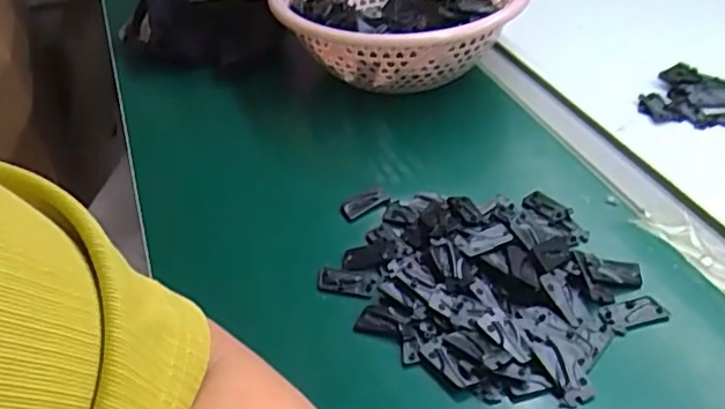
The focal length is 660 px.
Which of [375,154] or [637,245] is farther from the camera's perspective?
[375,154]

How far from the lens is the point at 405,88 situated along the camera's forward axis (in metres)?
0.515

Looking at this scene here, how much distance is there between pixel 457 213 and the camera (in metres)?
0.403

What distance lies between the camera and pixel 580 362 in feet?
1.094

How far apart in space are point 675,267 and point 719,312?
3.4cm

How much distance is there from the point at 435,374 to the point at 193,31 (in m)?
0.365

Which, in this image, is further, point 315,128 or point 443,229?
point 315,128

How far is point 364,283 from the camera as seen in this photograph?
1.260 ft

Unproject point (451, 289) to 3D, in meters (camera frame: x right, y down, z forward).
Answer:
(0.049, 0.046, 0.360)

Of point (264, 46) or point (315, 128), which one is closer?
point (264, 46)

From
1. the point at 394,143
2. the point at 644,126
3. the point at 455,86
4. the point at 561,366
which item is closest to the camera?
the point at 561,366

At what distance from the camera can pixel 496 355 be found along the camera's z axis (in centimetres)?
33.2

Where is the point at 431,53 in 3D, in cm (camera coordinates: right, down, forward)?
(4.9, -10.7, 47.1)

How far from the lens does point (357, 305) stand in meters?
0.374

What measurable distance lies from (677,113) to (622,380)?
234mm

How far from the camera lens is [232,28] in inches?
22.35

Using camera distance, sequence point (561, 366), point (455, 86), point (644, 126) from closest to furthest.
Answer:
point (561, 366)
point (644, 126)
point (455, 86)

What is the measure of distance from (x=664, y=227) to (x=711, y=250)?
0.096ft

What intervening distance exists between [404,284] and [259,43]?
0.285m

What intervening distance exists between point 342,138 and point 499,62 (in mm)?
166

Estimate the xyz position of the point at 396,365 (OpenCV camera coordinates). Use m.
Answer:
(0.018, 0.083, 0.344)

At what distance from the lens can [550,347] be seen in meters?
0.335

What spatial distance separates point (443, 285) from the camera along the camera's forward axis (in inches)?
14.23
